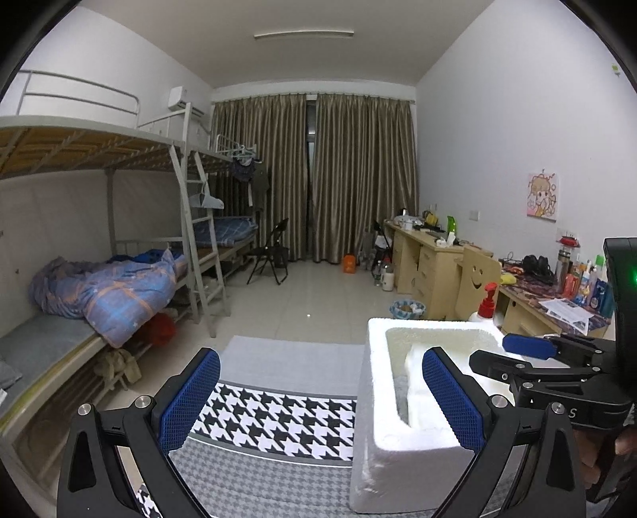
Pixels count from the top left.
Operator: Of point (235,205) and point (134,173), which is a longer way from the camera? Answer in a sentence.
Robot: Point (235,205) lies farther out.
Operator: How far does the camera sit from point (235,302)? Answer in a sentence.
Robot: I'd estimate 238 cm.
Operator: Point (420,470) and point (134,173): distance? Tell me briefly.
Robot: ~302 cm
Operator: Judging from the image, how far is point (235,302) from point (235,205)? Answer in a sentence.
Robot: It comes to 195 cm.
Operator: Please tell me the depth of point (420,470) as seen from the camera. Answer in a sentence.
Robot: The camera is 13 cm from point (420,470).
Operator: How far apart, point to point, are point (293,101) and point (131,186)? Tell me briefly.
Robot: Close to 270 cm.
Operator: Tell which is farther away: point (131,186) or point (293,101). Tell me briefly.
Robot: Farther: point (293,101)
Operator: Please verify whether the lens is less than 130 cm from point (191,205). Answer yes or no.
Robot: No.
